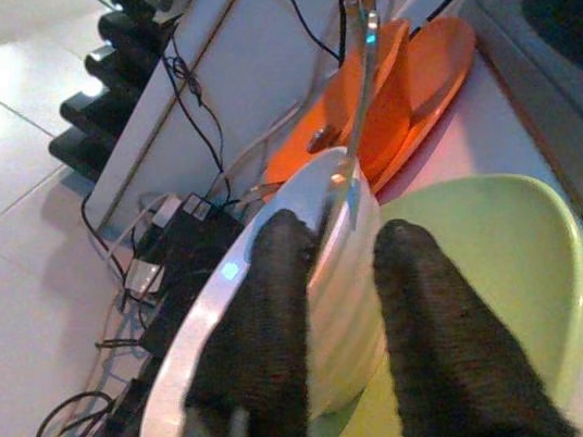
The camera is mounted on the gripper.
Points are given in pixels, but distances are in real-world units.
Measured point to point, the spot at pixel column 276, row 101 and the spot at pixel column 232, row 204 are 18.3 cm apart.
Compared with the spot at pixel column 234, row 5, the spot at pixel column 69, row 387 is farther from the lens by 11.8 cm.
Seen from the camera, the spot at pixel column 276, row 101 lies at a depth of 56.3 cm.
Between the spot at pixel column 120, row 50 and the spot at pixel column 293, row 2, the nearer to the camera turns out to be the spot at pixel column 293, row 2.
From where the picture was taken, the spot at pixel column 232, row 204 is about 67.0 cm away.
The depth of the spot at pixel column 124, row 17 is 60.2 cm.
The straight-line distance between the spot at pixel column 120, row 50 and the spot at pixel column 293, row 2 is 28.9 cm.
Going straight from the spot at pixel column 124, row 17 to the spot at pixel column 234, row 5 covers 19.7 cm.
